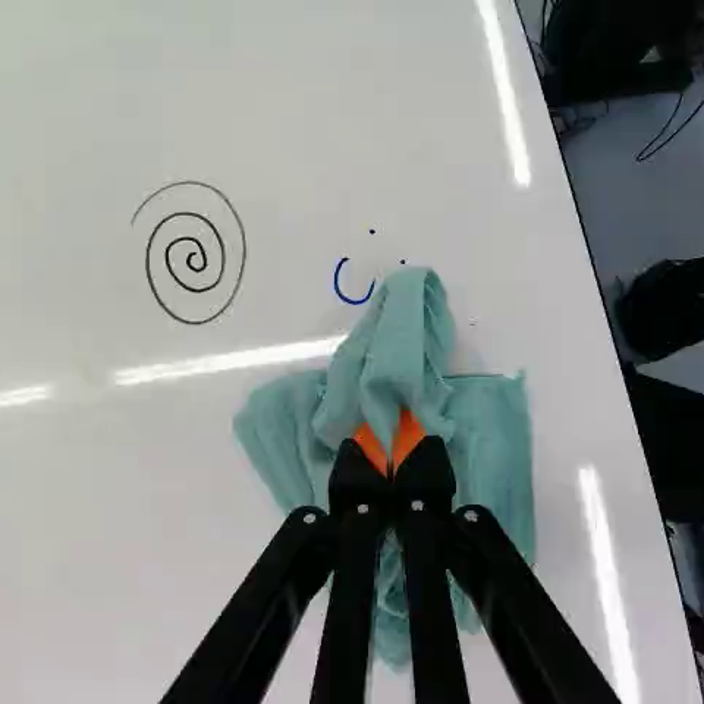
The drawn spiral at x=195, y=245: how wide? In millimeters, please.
70 millimeters

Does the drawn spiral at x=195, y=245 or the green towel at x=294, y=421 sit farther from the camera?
the drawn spiral

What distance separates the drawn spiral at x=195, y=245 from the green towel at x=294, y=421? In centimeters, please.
14.6 centimeters

